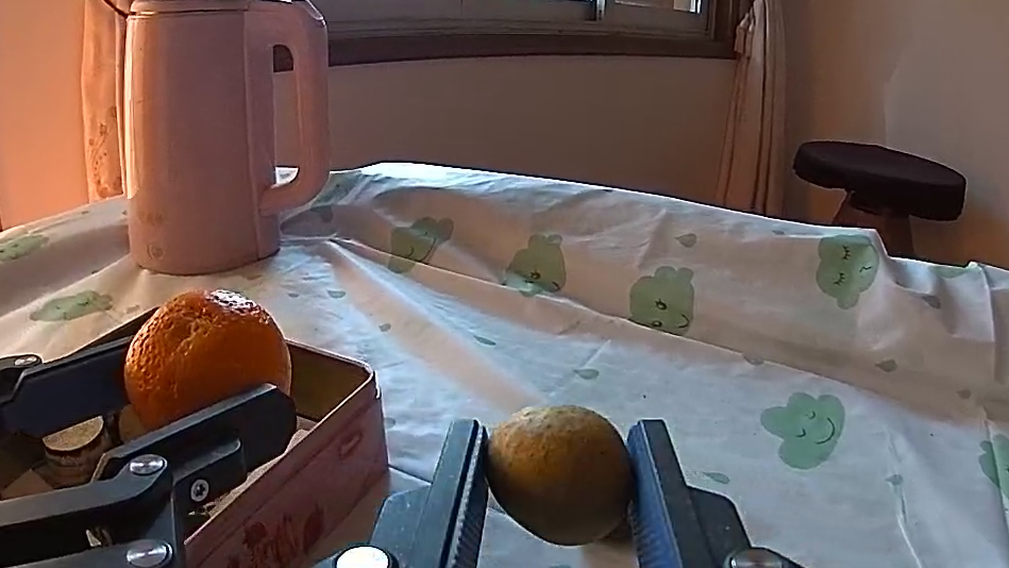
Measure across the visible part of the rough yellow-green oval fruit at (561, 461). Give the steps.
Real size: about 2.5 cm
Endpoints: (561, 405), (561, 546)
Size in pixels = 546 - 405 = 141 px
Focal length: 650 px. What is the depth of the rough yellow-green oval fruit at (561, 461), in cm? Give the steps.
Depth = focal length * real size / size in pixels = 650 * 2.5 / 141 = 11.5 cm
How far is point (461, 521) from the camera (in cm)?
8.9
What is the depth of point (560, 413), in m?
0.114
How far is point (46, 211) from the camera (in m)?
0.905
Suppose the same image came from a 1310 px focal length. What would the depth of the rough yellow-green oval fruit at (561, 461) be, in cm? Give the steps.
Depth = focal length * real size / size in pixels = 1310 * 2.5 / 141 = 23.2 cm
